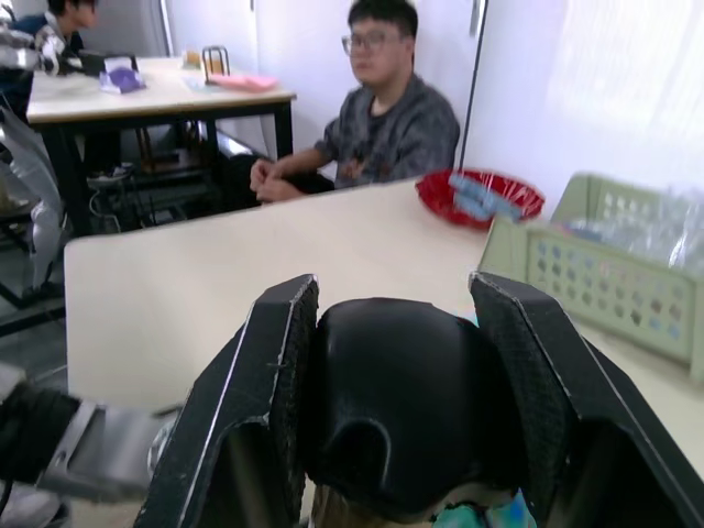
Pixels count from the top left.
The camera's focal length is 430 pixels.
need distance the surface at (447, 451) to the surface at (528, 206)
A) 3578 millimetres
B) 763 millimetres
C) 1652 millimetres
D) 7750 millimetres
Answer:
B
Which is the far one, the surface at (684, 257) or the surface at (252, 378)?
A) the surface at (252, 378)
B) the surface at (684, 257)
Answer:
B
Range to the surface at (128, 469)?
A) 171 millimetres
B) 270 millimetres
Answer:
B
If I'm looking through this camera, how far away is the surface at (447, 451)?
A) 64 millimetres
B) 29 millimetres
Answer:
A
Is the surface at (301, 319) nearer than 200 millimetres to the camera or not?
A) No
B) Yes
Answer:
B
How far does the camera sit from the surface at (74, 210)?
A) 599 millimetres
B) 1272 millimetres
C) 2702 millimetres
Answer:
B
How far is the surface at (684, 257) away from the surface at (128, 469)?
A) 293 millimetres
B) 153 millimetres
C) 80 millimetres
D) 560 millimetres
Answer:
D
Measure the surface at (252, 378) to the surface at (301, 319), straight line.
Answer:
20 millimetres.
